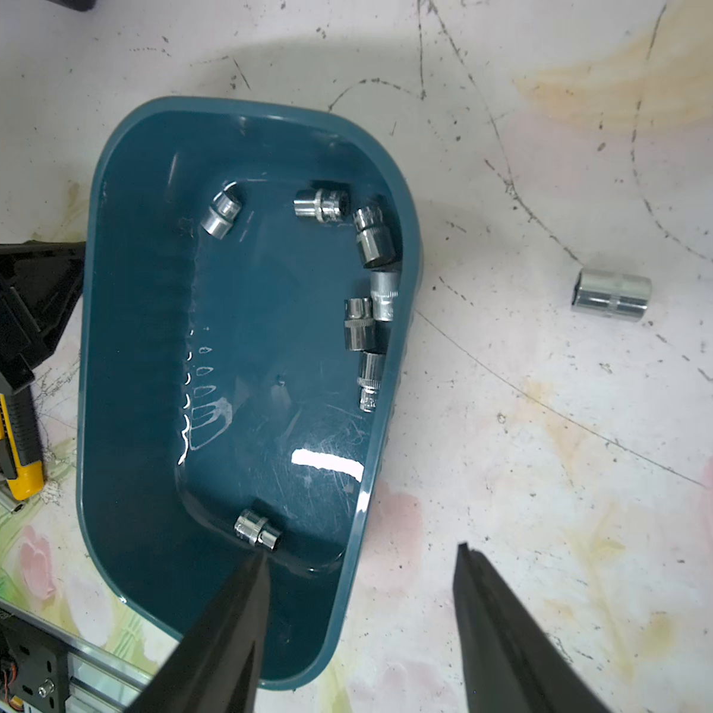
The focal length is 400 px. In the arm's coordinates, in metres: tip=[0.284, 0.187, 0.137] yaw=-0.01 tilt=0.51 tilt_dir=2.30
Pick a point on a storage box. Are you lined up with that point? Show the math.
Storage box: at (274, 371)
Spot straight below the gripper: (442, 430)
Offset right in the image ~ -0.101 m
Offset up in the image ~ 0.025 m
Image right, in the arm's axes = (cos(yaw), sin(yaw)) = (cos(-0.01), sin(-0.01)) = (1.000, -0.010)
Image up, in the arm's axes = (-sin(yaw), cos(yaw)) = (0.010, 1.000)
Move = offset right * image right + offset up * image up = -0.101 * (1.000, -0.010) + 0.025 * (0.010, 1.000) = (-0.101, 0.026) m
New position = tip + move = (0.284, 0.187) + (-0.101, 0.026) = (0.183, 0.213) m
Distance to move = sqrt((-0.101)**2 + 0.026**2) = 0.104 m
Lined up (within 0.02 m)? 0.104 >= 0.02, so no
